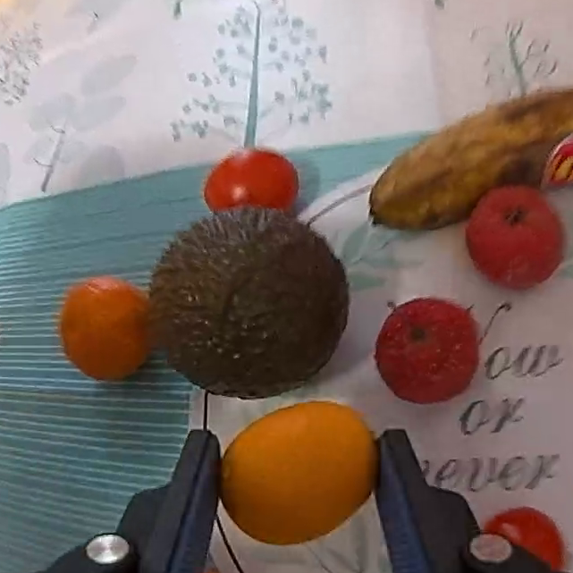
### From the camera's view, is it untrue that the brown spiky fruit located at (250, 303) is not to the left of the spotted banana?
Yes.

### Would it be false to say the brown spiky fruit located at (250, 303) is to the left of the spotted banana from the camera's view?
No.

### For a loop over y counting down from height-1 in top-left-origin pixel coordinates, which is reached first, the brown spiky fruit located at (250, 303) or the spotted banana?
The brown spiky fruit.

